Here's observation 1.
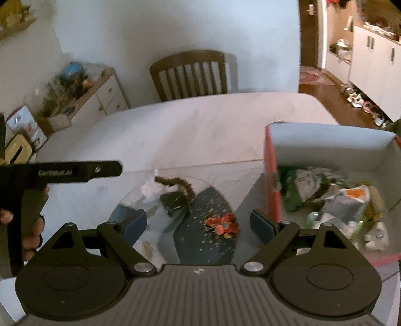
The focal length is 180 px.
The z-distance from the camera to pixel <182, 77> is 104.6cm.
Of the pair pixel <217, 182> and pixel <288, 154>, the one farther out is pixel <217, 182>.
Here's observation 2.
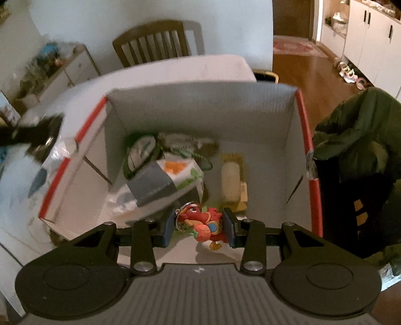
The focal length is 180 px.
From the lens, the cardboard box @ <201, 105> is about 24.2cm away.
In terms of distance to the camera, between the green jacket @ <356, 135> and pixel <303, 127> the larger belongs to the green jacket @ <356, 135>.
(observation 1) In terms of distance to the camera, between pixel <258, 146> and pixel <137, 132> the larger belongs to pixel <137, 132>.
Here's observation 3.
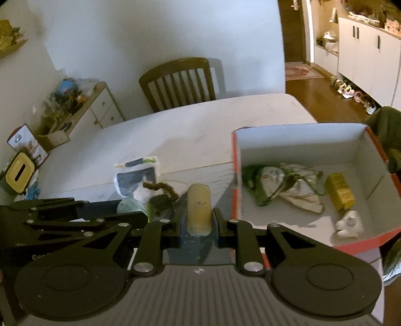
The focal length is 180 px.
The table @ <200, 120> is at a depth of 56.0cm.
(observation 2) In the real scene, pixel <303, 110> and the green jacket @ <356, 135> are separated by 39.3cm, point to point.
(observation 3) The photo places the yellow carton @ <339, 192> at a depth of 26.1cm.
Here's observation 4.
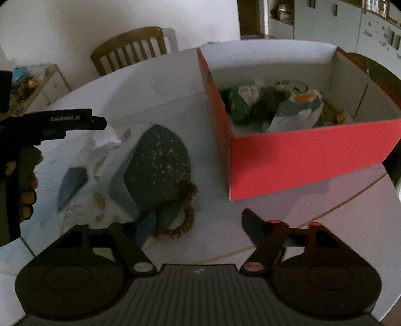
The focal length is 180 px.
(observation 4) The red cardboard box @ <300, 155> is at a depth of 14.9cm.
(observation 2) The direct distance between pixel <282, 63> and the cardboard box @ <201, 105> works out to 190.6cm.
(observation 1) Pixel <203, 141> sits 42.8cm from the camera.
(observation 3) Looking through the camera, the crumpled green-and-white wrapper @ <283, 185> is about 30.2cm away.
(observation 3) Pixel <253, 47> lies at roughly 97.7cm from the camera.
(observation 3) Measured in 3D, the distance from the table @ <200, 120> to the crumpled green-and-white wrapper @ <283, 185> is 34.2cm.
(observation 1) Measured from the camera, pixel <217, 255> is 25.3cm away.
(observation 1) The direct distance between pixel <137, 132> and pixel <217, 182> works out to 29.6cm.
